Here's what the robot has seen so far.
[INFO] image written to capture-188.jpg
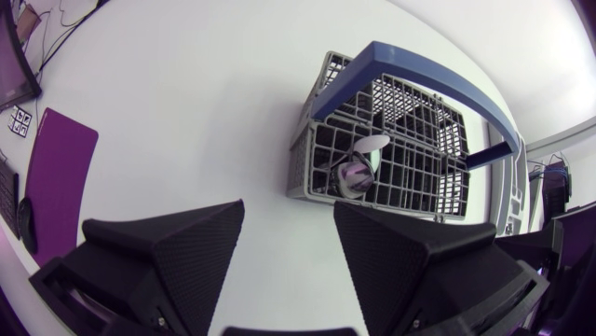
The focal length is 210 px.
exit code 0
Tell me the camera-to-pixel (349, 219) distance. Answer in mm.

86 mm.

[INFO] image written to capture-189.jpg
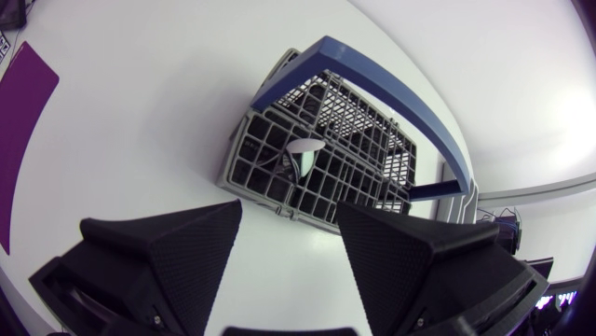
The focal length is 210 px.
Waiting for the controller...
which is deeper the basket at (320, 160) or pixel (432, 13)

Pixel (432, 13).

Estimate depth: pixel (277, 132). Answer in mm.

176 mm.

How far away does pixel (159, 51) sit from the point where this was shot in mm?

247 mm.

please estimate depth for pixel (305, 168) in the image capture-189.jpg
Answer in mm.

167 mm.

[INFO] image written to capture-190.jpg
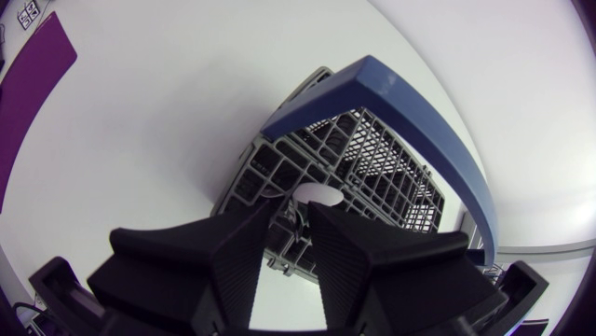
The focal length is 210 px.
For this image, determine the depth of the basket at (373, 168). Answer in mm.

165 mm.

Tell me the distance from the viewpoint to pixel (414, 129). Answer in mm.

61 mm.

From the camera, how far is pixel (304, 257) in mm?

135 mm.

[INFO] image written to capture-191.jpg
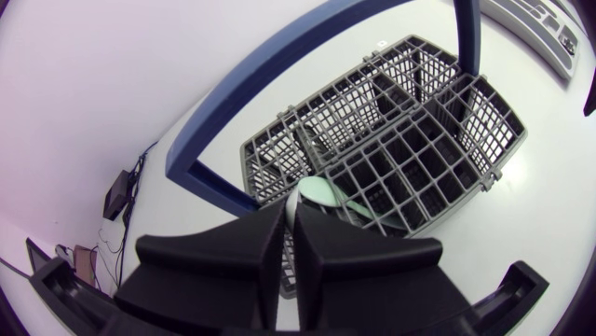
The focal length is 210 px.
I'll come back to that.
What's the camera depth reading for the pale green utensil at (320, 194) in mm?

132 mm.

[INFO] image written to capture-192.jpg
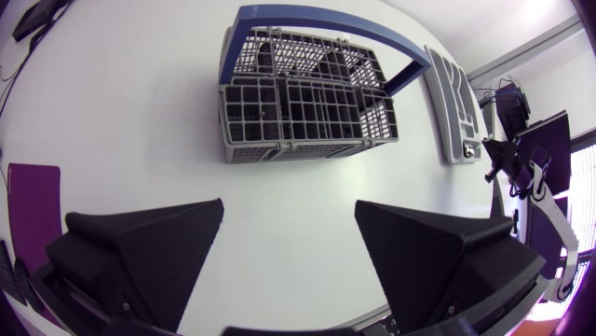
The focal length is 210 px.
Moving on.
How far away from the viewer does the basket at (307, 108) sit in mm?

226 mm.

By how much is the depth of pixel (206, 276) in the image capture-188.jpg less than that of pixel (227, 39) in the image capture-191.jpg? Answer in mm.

443 mm.

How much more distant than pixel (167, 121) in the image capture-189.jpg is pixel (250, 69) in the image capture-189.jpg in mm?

64 mm.

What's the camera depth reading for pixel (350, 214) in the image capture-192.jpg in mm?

341 mm.

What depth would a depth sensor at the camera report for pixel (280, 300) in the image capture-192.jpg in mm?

272 mm.

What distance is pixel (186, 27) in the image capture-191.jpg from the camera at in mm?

437 mm.

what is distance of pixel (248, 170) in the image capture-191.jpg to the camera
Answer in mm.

188 mm.

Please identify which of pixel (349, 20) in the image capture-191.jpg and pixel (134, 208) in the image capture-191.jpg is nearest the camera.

Pixel (349, 20) in the image capture-191.jpg.

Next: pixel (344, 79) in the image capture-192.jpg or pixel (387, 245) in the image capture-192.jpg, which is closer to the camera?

Pixel (387, 245) in the image capture-192.jpg.

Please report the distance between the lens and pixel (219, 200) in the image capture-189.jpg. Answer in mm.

255 mm.

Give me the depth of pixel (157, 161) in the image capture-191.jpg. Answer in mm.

581 mm.

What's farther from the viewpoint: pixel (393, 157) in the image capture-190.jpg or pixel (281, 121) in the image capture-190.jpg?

Pixel (393, 157) in the image capture-190.jpg.

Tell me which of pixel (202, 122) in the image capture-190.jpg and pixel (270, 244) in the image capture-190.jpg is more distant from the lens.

Pixel (202, 122) in the image capture-190.jpg.

